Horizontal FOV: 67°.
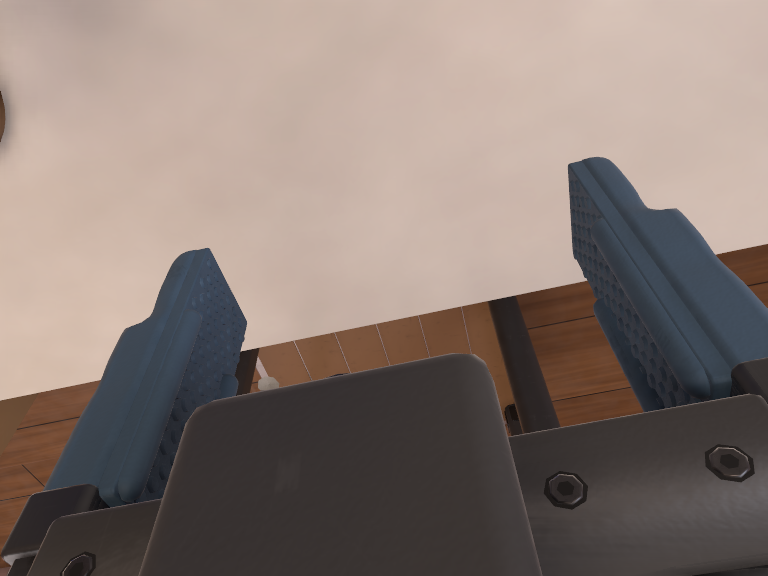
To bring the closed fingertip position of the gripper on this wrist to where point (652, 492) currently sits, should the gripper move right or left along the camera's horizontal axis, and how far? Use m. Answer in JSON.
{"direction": "right", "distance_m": 0.027}

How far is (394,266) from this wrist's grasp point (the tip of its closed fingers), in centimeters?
25.2

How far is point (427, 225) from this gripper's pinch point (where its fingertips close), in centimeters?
23.6

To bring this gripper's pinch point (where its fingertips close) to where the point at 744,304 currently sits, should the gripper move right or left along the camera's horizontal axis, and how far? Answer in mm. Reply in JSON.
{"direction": "right", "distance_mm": 55}

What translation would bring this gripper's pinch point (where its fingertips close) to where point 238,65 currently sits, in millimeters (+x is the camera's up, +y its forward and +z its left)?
(114, 166, 84)

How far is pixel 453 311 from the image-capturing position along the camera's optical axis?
1.187m

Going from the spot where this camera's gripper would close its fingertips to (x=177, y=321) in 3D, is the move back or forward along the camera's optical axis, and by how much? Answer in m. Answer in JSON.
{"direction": "back", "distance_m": 0.028}

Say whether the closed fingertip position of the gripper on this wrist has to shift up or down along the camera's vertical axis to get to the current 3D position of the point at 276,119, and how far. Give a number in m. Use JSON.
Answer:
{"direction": "up", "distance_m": 0.090}

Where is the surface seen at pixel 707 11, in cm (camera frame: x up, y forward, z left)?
(15.0, 31.4, -17.6)

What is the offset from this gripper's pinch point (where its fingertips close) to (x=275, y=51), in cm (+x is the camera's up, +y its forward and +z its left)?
(12.1, 16.2, 6.3)

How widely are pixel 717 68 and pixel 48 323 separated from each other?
0.479 metres

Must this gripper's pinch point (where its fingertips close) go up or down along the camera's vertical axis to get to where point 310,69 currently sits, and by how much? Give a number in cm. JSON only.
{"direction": "up", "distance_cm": 11.3}

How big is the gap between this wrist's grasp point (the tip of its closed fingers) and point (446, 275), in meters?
0.261

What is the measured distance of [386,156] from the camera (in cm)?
35.9

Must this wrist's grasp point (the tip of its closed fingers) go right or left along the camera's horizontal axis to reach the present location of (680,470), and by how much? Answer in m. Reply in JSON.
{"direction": "right", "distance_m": 0.030}

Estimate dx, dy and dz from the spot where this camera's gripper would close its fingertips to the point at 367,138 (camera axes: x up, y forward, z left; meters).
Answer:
(0.081, 0.194, 0.013)

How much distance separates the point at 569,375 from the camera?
1510 mm

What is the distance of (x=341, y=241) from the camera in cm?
39.6

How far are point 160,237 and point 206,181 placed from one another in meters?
0.056

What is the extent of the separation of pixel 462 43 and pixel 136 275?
26.8 cm
